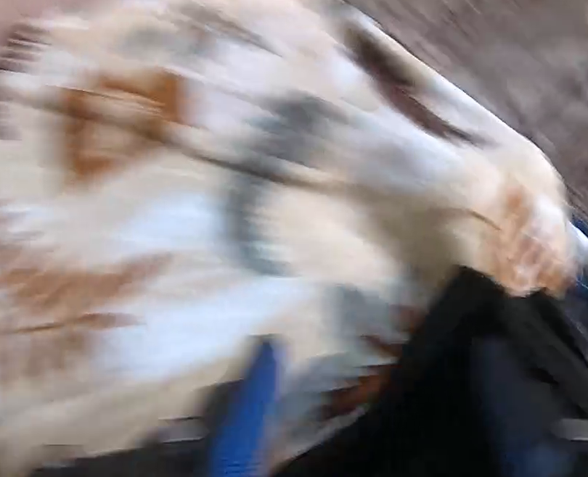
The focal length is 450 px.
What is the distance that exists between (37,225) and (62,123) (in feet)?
0.321

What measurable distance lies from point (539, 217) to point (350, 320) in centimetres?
17.3

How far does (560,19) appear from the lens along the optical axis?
38.8cm

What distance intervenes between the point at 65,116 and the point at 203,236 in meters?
0.161

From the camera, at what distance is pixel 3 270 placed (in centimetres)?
23.9

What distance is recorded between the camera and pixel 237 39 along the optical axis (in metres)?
0.436

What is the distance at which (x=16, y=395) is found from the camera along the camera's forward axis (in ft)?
0.654

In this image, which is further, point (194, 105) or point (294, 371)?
point (194, 105)

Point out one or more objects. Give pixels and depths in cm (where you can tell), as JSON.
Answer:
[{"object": "leaf-print blanket", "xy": [62, 218], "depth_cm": 27.3}, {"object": "black pants", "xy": [475, 334]}]

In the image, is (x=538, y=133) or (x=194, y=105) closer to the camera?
(x=194, y=105)

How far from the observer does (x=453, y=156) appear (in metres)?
0.300

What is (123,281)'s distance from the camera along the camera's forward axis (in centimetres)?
26.0

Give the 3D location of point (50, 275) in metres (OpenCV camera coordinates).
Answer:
(-0.152, 0.023, 0.248)

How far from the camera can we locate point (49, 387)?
20.9 cm

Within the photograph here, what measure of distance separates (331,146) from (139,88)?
0.174m

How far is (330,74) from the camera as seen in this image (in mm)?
441

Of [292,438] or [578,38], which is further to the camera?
[578,38]

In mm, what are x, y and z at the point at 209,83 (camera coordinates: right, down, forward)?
(-77, -132, 369)
